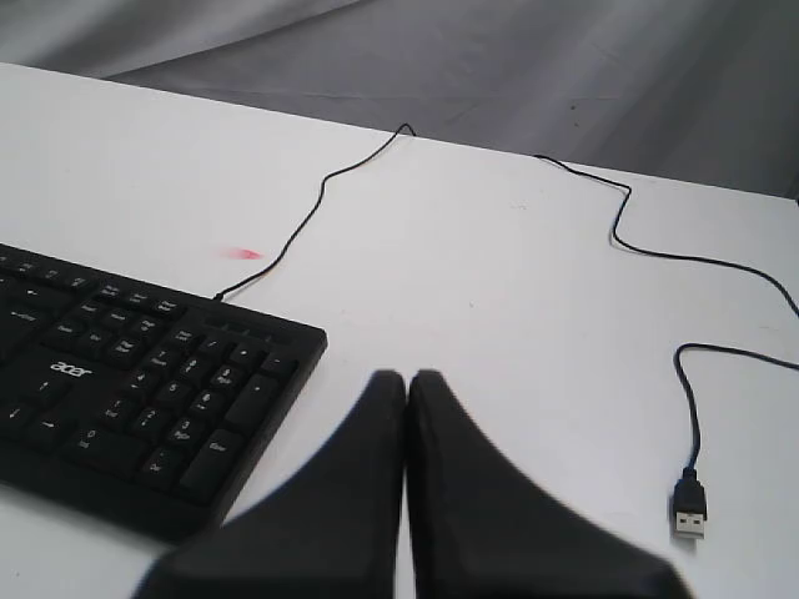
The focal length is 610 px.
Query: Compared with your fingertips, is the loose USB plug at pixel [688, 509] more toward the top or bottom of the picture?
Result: bottom
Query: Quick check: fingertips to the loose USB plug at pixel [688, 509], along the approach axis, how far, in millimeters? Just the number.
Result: 147
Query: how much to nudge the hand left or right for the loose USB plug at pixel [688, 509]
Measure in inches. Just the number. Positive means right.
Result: 5.7
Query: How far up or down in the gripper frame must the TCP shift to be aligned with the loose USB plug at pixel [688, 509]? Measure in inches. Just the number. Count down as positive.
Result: 5.7
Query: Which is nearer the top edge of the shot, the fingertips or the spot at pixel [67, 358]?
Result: the spot at pixel [67, 358]
